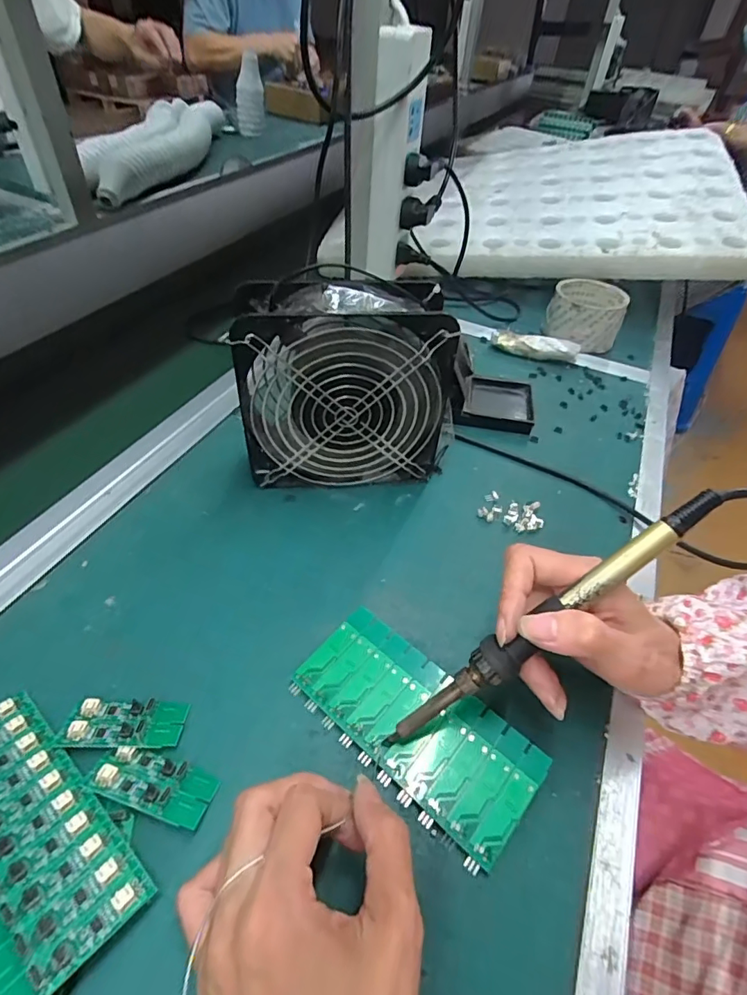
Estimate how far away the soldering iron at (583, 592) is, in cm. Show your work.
Edges: (391, 745), (696, 496)
Real size parallel to the image plane ≈ 19.8 cm
Size in the image = sqrt((696 - 391)^2 + (745 - 496)^2) = 394 px
Focal length ≈ 490 px
Distance = focal length * real size / size in the image = 490 * 19.8 / 394 = 24.6 cm
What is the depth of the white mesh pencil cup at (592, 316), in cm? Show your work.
Edges: (550, 299), (621, 327)
Real size parallel to the image plane ≈ 9.2 cm
Size in the image = sqrt((621 - 550)^2 + (327 - 299)^2) = 76 px
Distance = focal length * real size / size in the image = 490 * 9.2 / 76 = 59.3 cm
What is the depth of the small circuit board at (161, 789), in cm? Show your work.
Edges: (98, 762), (209, 806)
Real size parallel to the image plane ≈ 6.0 cm
Size in the image = sqrt((209 - 98)^2 + (806 - 762)^2) = 119 px
Distance = focal length * real size / size in the image = 490 * 6.0 / 119 = 24.7 cm
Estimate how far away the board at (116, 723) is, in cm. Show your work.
Edges: (67, 721), (185, 723)
Real size parallel to the image plane ≈ 6.5 cm
Size in the image = sqrt((185 - 67)^2 + (723 - 721)^2) = 118 px
Distance = focal length * real size / size in the image = 490 * 6.5 / 118 = 27.0 cm
